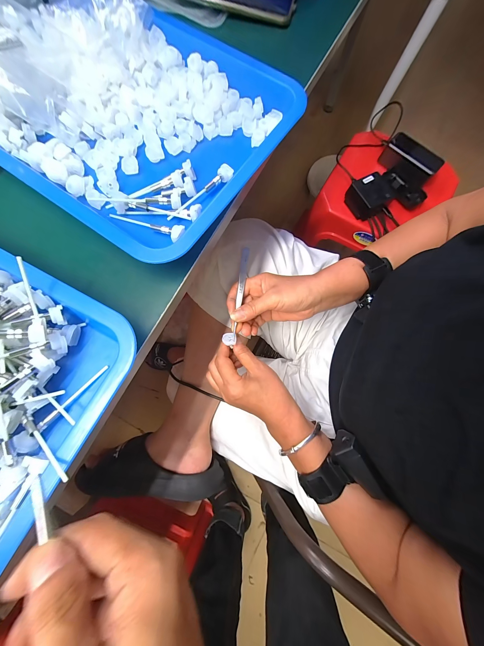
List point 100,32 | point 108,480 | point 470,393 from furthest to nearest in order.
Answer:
point 108,480
point 100,32
point 470,393

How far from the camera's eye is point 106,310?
0.187 meters

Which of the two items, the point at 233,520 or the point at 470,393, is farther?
the point at 233,520

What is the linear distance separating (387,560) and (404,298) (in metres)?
0.270

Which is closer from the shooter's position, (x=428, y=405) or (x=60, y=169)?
(x=428, y=405)

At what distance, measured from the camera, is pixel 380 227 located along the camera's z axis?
1.751ft

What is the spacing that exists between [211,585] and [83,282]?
26.95 inches

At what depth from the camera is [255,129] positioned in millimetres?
268

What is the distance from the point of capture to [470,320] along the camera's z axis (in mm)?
189

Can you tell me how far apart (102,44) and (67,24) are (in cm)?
3.1

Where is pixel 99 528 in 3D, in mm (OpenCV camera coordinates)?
(-71, 102, 113)

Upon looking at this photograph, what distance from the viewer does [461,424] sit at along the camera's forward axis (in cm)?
17.3

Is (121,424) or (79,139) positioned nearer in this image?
(79,139)

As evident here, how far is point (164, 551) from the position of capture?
0.349 feet

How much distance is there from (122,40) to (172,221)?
0.733 feet

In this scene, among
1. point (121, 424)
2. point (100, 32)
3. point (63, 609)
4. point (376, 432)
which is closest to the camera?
point (63, 609)

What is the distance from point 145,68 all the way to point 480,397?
1.533ft

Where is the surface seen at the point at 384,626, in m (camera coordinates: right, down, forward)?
(0.165, 0.351, 0.263)

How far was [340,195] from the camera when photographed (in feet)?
1.793

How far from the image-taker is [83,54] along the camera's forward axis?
0.812 feet

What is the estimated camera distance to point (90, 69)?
0.253 metres

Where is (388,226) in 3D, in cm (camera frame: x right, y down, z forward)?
(34.2, -22.4, 52.9)

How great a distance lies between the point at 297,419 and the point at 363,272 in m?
0.207
